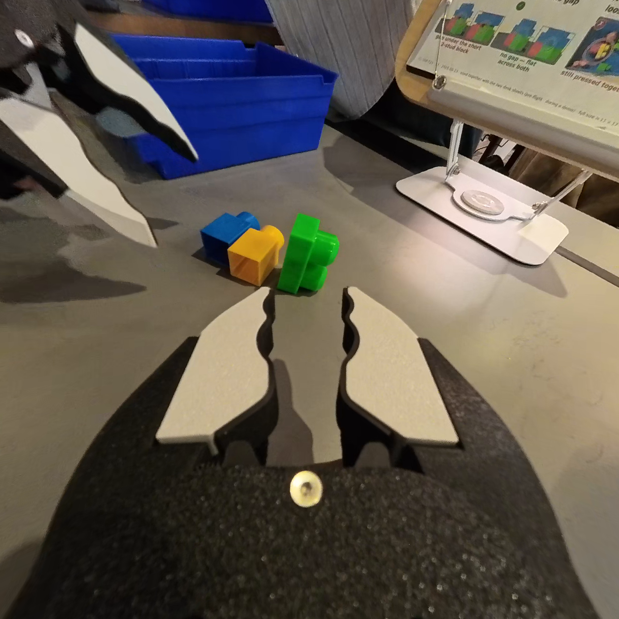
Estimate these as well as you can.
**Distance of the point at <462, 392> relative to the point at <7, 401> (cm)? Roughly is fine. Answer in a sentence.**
The Euclidean distance from the point at <7, 401> to the point at <462, 392> measures 24 cm.

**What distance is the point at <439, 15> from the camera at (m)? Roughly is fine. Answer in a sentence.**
The camera sees the point at <439, 15> at a depth of 0.28 m.

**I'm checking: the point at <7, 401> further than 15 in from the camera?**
no

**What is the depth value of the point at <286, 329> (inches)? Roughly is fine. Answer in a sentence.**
From the lens, the point at <286, 329> is about 9 in away.

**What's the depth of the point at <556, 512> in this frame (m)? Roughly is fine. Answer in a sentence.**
Along the camera's viewing axis, the point at <556, 512> is 0.16 m out.

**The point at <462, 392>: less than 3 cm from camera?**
no

